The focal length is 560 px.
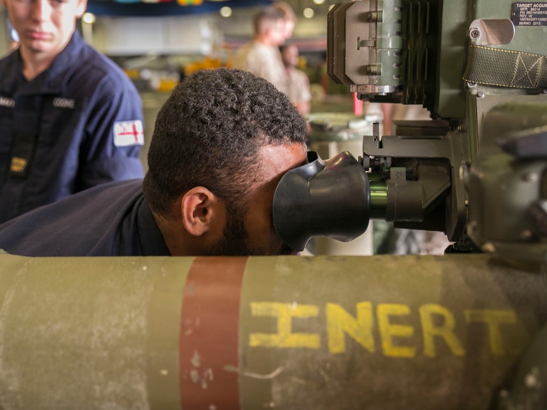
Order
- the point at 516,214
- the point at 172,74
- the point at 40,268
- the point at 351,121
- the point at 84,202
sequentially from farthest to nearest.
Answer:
the point at 172,74 → the point at 351,121 → the point at 84,202 → the point at 40,268 → the point at 516,214

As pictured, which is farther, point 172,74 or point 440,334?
point 172,74

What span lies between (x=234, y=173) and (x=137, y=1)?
8850 mm

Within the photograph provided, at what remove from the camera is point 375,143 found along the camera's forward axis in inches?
39.6

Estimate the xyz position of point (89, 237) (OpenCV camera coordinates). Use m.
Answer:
(-0.37, 0.06, 1.11)

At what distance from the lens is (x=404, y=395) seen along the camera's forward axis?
0.64 m

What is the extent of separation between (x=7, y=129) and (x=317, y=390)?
4.77ft

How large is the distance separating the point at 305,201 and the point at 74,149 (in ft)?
3.17

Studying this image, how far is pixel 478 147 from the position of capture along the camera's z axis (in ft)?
2.93

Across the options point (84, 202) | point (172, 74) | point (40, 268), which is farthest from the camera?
point (172, 74)

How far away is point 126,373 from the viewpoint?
0.67m

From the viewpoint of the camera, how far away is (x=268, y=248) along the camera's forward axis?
3.19 ft

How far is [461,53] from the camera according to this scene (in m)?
0.98

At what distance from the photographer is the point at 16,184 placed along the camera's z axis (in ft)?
5.57

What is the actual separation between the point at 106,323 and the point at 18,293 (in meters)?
0.13

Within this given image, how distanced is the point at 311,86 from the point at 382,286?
7.69 m

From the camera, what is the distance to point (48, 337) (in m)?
0.67

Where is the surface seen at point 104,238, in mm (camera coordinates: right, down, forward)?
(-321, 64, 1070)

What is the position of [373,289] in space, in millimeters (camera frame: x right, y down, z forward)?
(120, 101, 668)

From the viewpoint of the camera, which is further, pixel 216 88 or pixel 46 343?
pixel 216 88

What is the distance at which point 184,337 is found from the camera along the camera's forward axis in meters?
0.66

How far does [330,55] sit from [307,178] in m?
0.29
